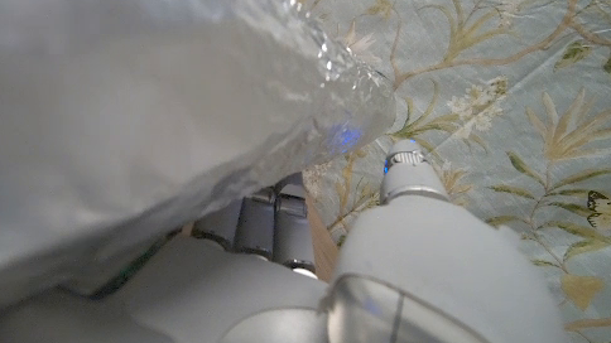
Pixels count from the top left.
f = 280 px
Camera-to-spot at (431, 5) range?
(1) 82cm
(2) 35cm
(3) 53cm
(3)
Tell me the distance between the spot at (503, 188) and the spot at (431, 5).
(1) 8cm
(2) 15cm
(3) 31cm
(3)
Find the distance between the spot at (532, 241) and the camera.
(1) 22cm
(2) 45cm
(2)
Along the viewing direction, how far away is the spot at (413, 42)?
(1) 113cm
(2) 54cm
(2)
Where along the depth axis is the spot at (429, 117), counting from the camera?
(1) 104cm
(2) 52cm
(2)
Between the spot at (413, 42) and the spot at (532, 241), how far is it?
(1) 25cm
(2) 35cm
(2)
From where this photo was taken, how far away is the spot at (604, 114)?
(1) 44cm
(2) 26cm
(1)
